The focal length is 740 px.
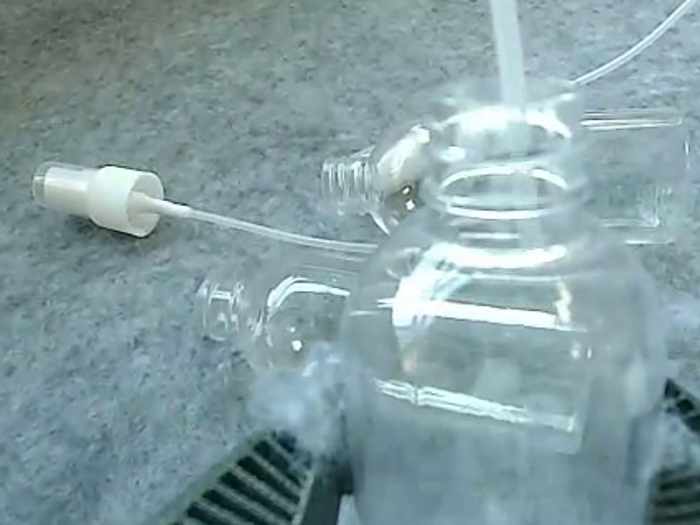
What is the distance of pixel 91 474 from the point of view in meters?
0.210

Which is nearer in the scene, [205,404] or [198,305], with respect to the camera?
[205,404]

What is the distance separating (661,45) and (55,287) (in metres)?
0.253

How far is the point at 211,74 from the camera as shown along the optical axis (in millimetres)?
336

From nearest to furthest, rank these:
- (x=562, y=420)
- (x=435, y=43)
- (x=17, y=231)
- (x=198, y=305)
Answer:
(x=562, y=420)
(x=198, y=305)
(x=17, y=231)
(x=435, y=43)

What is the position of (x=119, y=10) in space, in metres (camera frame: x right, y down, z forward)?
(-0.115, -0.126, 0.386)

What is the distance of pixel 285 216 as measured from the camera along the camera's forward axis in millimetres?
268

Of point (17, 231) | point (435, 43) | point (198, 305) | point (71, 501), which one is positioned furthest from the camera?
point (435, 43)

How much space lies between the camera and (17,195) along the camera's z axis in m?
0.298

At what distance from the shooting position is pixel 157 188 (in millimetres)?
272

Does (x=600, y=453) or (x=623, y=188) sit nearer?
(x=600, y=453)

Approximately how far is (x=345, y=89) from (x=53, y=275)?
136mm

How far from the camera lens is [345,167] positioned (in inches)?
11.07

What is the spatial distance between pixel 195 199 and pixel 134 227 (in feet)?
0.088

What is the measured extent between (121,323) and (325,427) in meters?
0.150

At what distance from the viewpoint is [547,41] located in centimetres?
31.8

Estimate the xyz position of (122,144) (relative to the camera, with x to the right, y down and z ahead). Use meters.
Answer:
(-0.092, -0.048, 0.311)

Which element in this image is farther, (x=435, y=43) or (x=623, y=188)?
(x=435, y=43)

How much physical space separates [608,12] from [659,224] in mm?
131

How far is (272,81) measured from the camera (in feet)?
1.070

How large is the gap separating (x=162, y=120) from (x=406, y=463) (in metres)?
0.244

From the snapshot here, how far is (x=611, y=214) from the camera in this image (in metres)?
0.246

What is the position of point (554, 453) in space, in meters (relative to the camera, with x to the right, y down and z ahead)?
(0.028, 0.027, 0.101)
